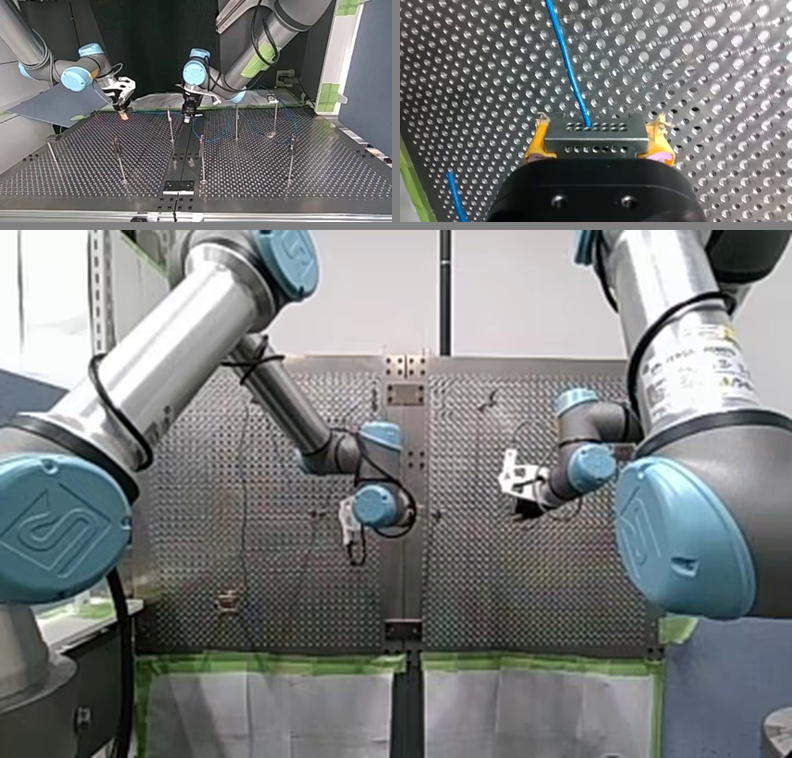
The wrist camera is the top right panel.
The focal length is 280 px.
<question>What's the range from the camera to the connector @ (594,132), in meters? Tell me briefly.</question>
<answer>Relative to the camera, the connector @ (594,132) sits at a depth of 0.112 meters.</answer>
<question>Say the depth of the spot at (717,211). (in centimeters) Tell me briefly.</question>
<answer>The camera is separated from the spot at (717,211) by 30.0 centimeters.</answer>
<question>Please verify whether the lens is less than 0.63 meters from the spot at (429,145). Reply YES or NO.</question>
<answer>YES.</answer>
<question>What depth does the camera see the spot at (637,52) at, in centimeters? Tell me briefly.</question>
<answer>The spot at (637,52) sits 26.6 centimeters from the camera.</answer>
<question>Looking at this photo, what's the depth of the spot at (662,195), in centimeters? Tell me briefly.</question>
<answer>In camera coordinates, the spot at (662,195) has a depth of 7.5 centimeters.</answer>
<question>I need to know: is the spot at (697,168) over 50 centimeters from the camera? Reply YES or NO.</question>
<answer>NO.</answer>
